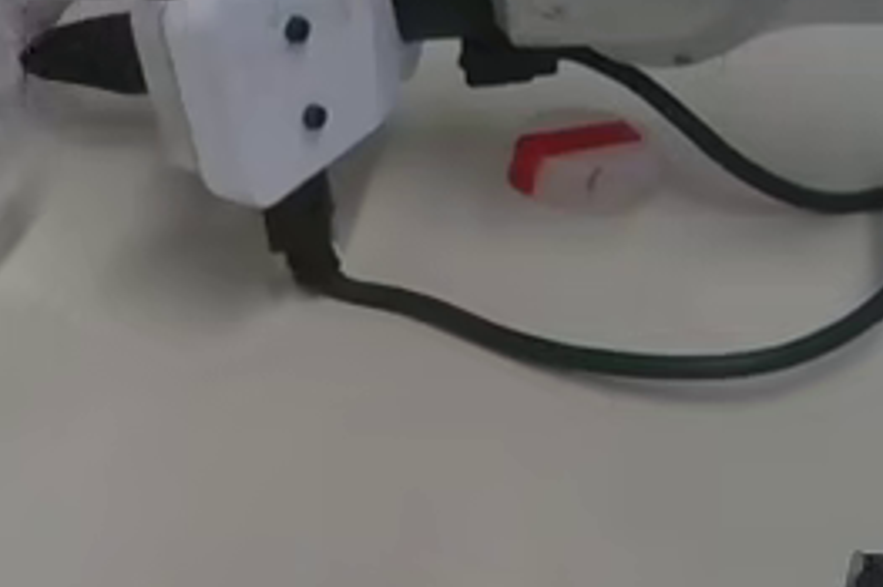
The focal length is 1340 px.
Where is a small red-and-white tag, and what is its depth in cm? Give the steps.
Location: (579, 159)
Opposite edges: (508, 166), (656, 166)
Size in pixels = 656 − 508 = 148 px
Real size ≈ 4.0 cm
Distance = focal length × real size ÷ size in pixels = 1340 × 4.0 ÷ 148 = 36.2 cm
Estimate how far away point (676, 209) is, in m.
0.356
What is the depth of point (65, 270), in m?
0.335
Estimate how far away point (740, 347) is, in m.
0.311
